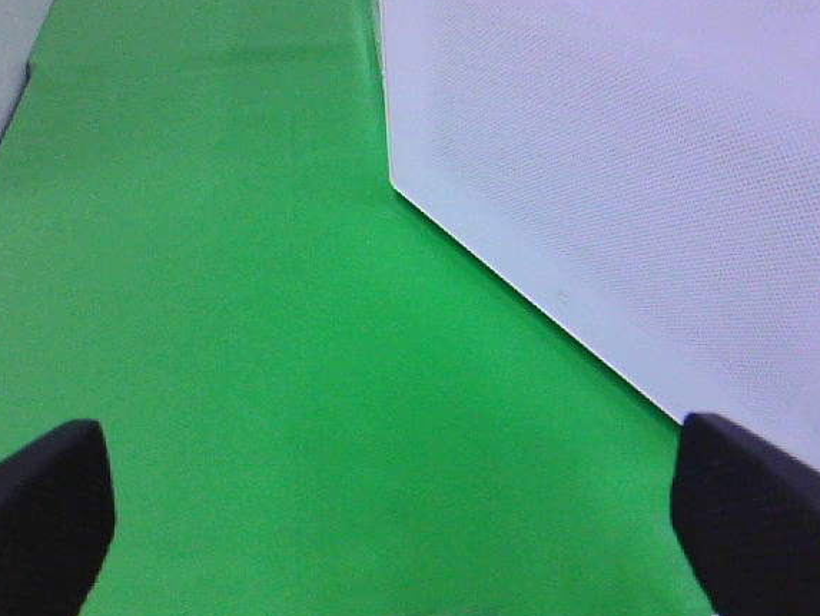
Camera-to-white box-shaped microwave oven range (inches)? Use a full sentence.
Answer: The depth at the white box-shaped microwave oven is 12.8 inches.
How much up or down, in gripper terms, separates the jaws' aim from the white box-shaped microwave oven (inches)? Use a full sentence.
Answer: Aligning the fingers with the white box-shaped microwave oven, as seen in the wrist camera, takes a vertical move of 0.7 inches up.
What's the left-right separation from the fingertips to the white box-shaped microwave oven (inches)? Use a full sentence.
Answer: With respect to the gripper tips, the lateral displacement of the white box-shaped microwave oven is 4.4 inches right.
